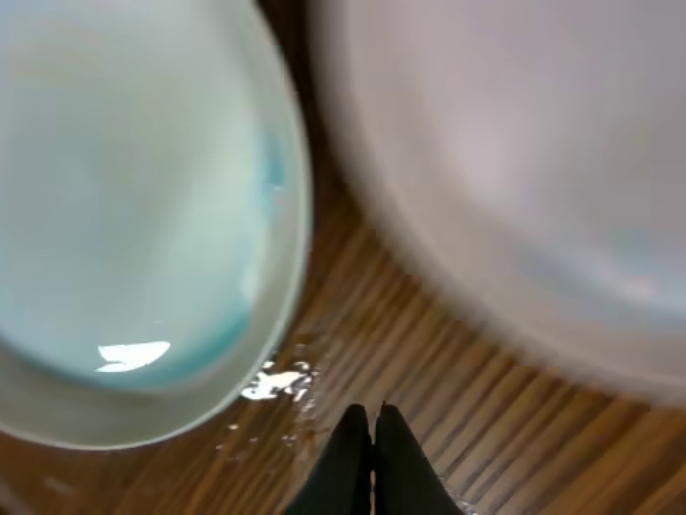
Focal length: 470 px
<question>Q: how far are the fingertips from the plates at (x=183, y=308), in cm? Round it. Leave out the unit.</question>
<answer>10</answer>
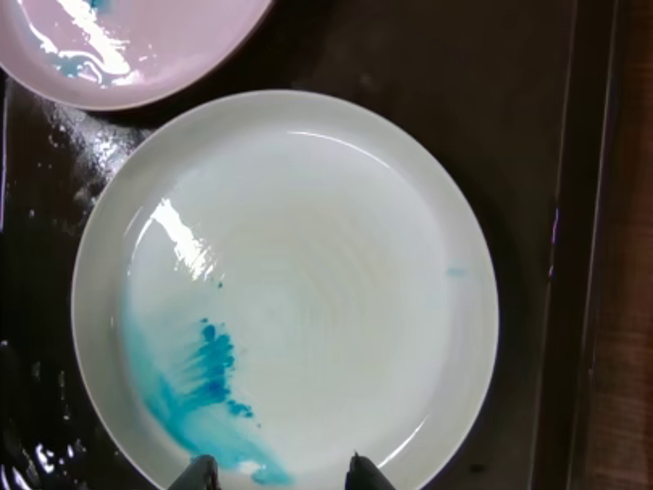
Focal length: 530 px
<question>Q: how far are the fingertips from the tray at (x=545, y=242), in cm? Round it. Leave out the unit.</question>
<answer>16</answer>
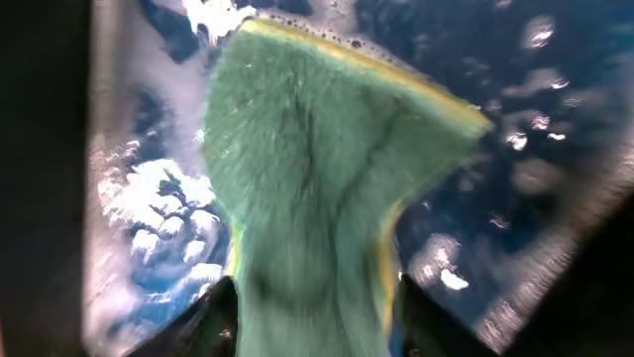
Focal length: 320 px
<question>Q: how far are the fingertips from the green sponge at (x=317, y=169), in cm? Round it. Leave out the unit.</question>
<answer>4</answer>
